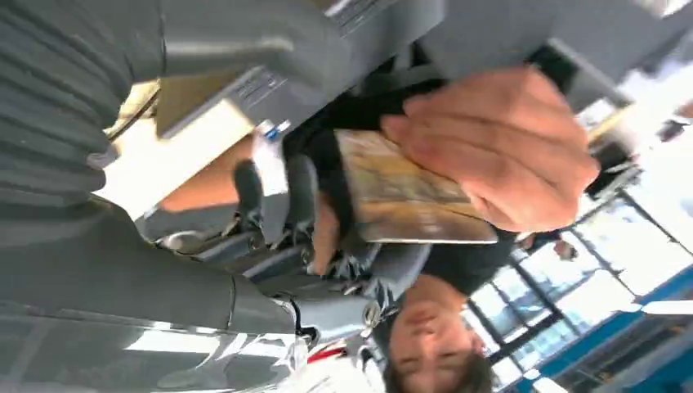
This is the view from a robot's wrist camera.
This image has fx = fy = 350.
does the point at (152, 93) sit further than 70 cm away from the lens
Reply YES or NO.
NO
